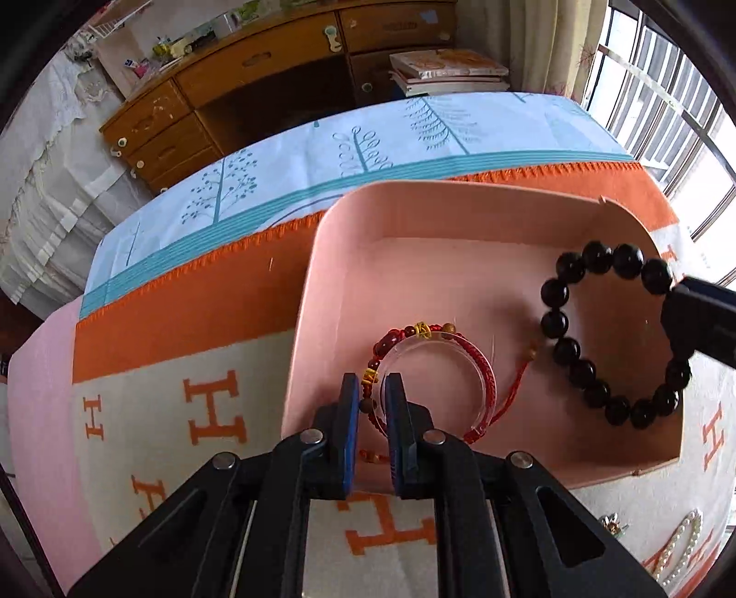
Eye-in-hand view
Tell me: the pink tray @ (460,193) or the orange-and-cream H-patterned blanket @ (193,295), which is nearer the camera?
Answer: pink tray
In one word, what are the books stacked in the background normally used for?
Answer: Reading
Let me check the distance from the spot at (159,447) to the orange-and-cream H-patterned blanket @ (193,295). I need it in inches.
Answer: 4.5
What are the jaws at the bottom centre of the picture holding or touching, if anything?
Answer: They are positioned around the edge of the red beaded bracelet and clear band, though a firm grip isn't clear.
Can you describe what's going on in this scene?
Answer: A pink tray sits on an orange-and-cream cloth patterned with the letter H, and a robot gripper reaches over a red beaded bracelet and a clear ring-shaped band in it. A second gripper at the right holds a bracelet of shiny black beads. Behind them are a wooden desk with drawers, a stack of books and a bright barred window.
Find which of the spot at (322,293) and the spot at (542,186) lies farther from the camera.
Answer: spot at (542,186)
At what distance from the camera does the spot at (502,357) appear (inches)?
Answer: 5.0
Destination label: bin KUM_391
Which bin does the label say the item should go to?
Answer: Bin KUM_391
